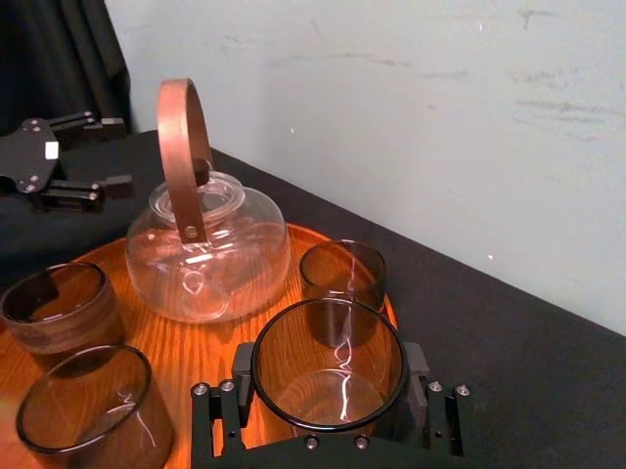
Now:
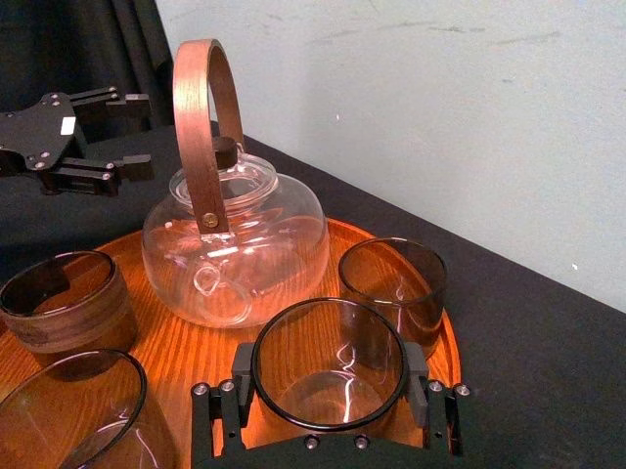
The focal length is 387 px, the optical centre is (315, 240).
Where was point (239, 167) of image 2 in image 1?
[210, 184]
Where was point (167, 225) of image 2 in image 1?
[150, 236]
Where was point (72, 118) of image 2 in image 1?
[55, 143]
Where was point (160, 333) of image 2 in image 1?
[146, 331]
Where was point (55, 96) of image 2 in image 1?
[34, 121]
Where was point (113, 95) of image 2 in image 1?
[90, 119]
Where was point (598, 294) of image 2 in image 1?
[508, 278]
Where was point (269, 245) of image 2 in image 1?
[238, 250]
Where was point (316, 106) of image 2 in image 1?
[272, 120]
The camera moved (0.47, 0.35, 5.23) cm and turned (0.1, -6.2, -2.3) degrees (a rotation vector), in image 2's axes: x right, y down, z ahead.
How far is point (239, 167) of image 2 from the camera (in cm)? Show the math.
Match in image 1: (210, 184)
Lens distortion: small
Corrected for the turn = (210, 184) rotated by (-0.1, 6.2, 2.3) degrees = (256, 183)
Shift in x = 256 - 239 = 17 px
Pixels from centre = 256 - 315 = -59 px
Depth = (focal length * move right - pixels from centre * move ahead) / shift = (387 * 0.47 - (-59) * 5.23) / 17 = (181.89 - (-308.57)) / 17 = 490.46 / 17 = 28.9 cm
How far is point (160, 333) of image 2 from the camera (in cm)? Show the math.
Match in image 1: (146, 331)
Lens distortion: small
Corrected for the turn = (146, 331) rotated by (-0.1, 6.2, 2.3) degrees = (190, 322)
Shift in x = 190 - 160 = 30 px
Pixels from centre = 190 - 315 = -125 px
Depth = (focal length * move right - pixels from centre * move ahead) / shift = (387 * 0.47 - (-125) * 5.23) / 30 = (181.89 - (-653.75)) / 30 = 835.64 / 30 = 27.9 cm
